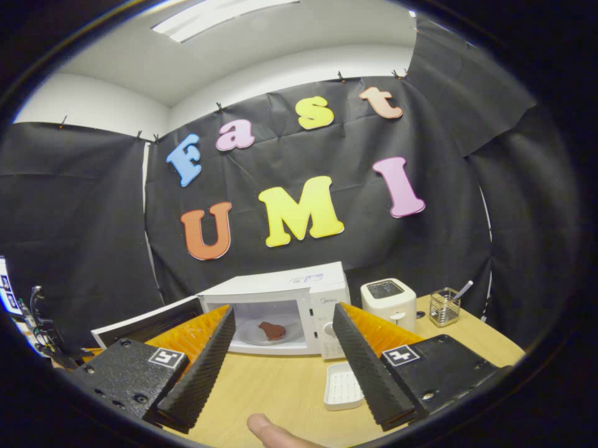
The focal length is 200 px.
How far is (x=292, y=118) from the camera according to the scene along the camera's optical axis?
0.989 m

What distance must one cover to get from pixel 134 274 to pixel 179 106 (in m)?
2.155

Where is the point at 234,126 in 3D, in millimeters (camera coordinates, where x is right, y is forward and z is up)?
(-368, 1034, 669)

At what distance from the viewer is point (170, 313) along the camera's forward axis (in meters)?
0.410

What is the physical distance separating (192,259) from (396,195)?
1103 millimetres

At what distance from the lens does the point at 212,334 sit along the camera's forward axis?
0.308 feet

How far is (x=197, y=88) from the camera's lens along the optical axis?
1634mm

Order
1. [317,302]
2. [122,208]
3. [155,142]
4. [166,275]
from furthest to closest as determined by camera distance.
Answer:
[155,142] > [166,275] > [122,208] > [317,302]

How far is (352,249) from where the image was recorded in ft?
2.814

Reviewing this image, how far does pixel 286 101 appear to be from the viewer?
1005 millimetres

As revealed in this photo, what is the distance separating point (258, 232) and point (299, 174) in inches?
14.75

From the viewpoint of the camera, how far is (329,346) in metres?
0.401

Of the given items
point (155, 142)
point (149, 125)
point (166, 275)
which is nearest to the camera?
point (166, 275)

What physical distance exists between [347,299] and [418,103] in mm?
1208

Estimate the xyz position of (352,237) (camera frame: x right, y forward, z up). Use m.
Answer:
(0.238, 0.862, -0.065)

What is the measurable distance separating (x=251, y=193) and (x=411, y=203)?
0.769 m

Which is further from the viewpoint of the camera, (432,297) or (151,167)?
(151,167)

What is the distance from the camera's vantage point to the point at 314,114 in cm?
96.0

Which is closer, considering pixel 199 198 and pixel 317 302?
pixel 317 302

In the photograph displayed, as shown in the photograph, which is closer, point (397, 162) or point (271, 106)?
point (397, 162)

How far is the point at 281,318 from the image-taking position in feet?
2.208

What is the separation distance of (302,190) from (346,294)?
2.093 ft

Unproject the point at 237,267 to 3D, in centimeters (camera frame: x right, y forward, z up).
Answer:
(-30.0, 94.2, -24.8)
